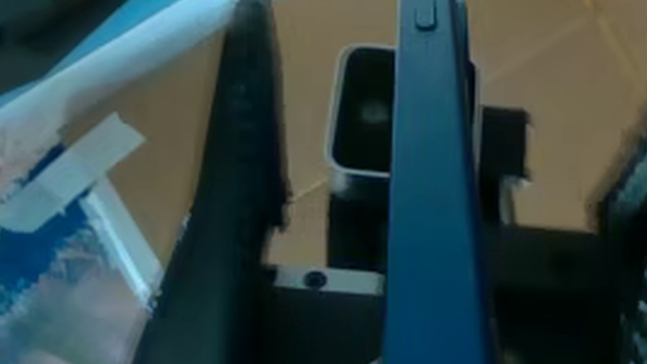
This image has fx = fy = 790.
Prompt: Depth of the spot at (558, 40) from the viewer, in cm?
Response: 85.7 cm

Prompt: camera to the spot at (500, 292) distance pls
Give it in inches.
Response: 7.0 in

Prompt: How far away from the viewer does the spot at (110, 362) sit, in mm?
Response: 894 mm

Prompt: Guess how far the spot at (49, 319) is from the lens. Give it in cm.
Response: 90.6 cm

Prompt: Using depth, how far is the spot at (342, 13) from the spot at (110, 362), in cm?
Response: 45.7 cm

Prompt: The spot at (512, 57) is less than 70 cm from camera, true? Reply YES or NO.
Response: NO

